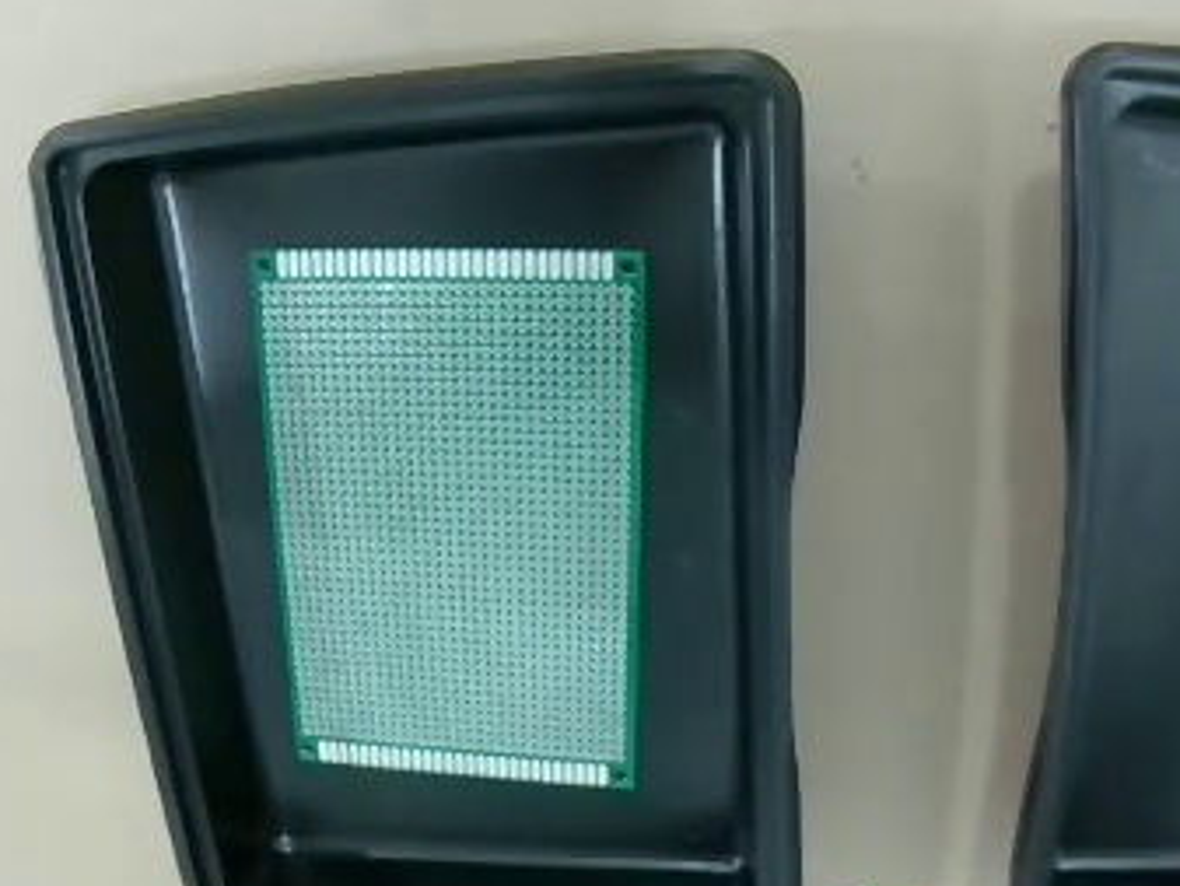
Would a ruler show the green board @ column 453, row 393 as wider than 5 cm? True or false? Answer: true
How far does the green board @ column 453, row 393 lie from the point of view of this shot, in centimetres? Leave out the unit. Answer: 25
